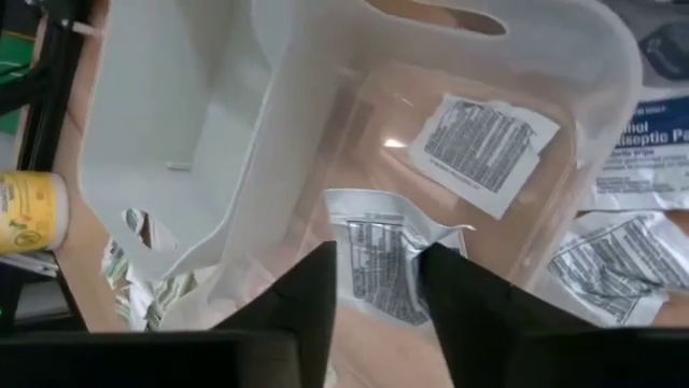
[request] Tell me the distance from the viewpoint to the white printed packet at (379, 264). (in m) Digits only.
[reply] 0.120
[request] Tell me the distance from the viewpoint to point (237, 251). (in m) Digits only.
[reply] 0.207
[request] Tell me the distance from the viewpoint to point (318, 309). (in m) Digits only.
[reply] 0.074
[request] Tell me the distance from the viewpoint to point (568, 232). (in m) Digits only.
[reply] 0.148
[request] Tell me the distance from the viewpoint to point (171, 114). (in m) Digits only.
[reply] 0.272
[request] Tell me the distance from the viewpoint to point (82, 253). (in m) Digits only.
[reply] 0.434
